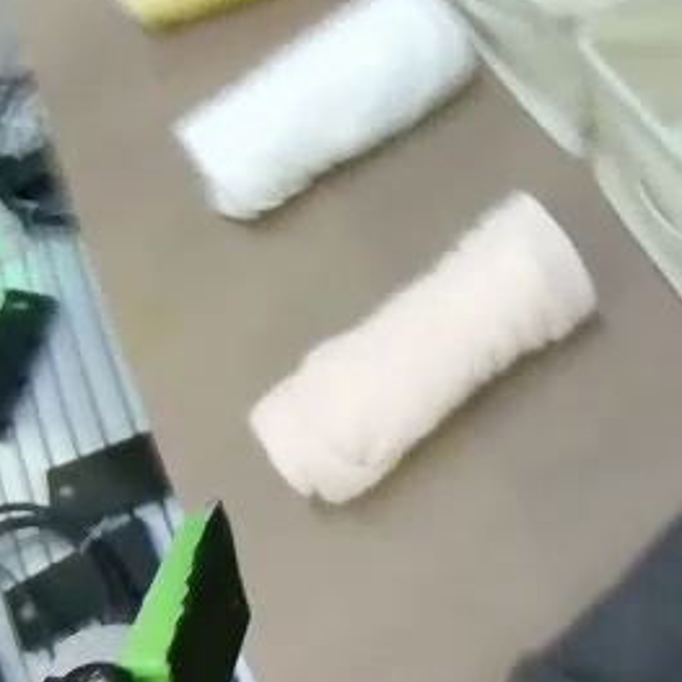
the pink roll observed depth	530mm
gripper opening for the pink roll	71mm
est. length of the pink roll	214mm
